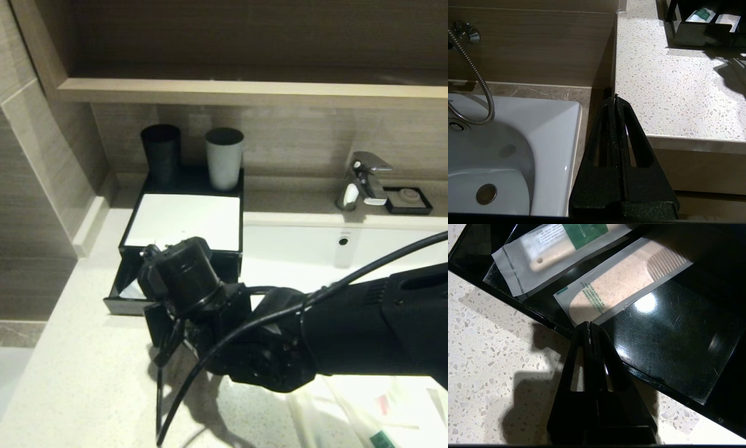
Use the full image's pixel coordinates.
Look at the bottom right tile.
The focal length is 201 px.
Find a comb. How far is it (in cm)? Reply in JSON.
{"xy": [623, 282], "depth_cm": 14.2}
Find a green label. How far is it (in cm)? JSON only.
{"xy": [585, 233], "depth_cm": 14.4}
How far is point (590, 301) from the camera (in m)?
0.142
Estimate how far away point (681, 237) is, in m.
0.137
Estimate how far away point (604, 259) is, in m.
0.151
